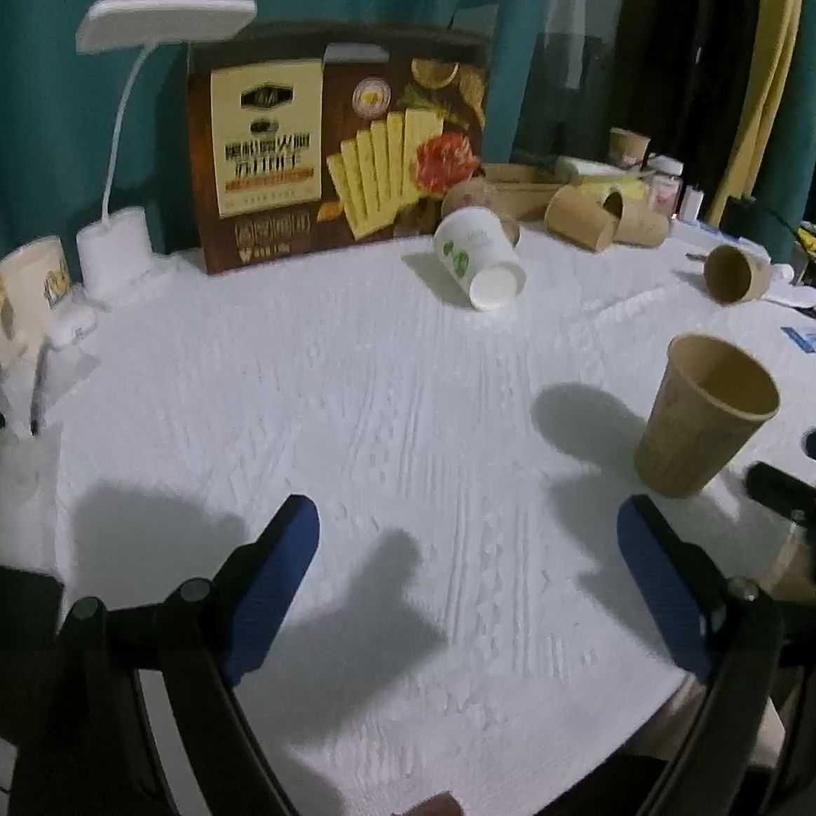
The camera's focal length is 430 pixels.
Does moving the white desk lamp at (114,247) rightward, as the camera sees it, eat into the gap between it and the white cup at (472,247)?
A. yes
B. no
A.

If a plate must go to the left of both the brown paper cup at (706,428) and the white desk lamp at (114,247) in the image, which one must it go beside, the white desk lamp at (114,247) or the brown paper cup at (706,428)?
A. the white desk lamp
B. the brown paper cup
A.

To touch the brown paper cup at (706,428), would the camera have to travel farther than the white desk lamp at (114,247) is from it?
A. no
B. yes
A.

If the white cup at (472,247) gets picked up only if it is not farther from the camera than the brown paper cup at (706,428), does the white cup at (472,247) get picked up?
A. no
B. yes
A.

